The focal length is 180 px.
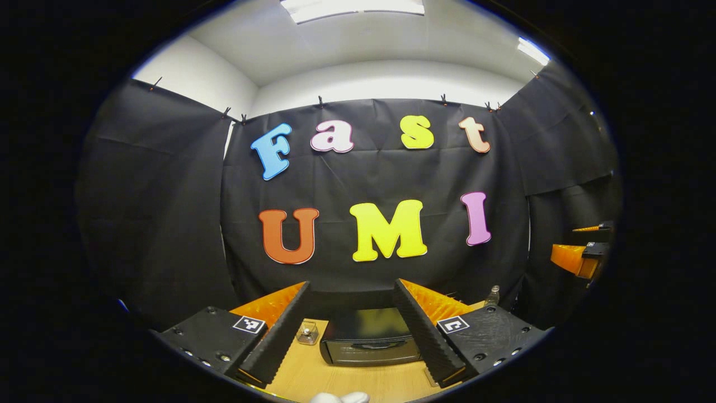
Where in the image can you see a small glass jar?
[306, 332]

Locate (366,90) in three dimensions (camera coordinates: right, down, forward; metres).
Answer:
(0.105, -1.200, 1.321)

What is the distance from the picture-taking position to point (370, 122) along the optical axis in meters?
0.898

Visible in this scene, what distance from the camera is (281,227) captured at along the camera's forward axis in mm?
799

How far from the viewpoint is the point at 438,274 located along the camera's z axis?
716 mm

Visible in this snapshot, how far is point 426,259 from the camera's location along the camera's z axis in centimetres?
73.2

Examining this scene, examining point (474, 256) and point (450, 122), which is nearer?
point (474, 256)

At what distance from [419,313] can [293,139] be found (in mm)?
1037

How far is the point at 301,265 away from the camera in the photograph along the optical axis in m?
0.752

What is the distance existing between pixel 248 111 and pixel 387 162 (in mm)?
1788

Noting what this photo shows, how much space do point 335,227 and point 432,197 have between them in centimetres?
48.6

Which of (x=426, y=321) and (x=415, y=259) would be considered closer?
(x=426, y=321)

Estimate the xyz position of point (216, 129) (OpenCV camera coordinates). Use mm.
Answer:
(-851, -533, 748)

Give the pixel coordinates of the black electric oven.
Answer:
[368, 338]

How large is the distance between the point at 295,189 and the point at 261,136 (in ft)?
1.595

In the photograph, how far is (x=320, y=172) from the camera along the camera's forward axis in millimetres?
858

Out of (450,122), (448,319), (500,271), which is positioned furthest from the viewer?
(450,122)

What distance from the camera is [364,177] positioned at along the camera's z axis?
845mm

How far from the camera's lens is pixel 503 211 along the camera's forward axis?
74.5 cm
